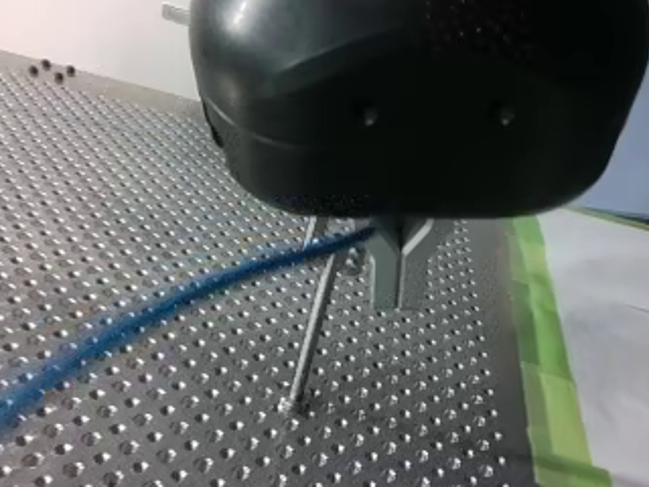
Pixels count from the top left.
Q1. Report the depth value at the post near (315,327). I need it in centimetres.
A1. approx. 34.4 cm

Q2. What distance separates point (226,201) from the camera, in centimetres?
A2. approx. 57.5 cm

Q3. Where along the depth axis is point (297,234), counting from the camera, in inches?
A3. approx. 21.7 in

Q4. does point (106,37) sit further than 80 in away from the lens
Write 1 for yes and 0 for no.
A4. 0

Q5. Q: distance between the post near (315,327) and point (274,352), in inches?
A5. approx. 3.2 in

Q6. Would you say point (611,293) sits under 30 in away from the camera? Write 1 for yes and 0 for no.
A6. 1

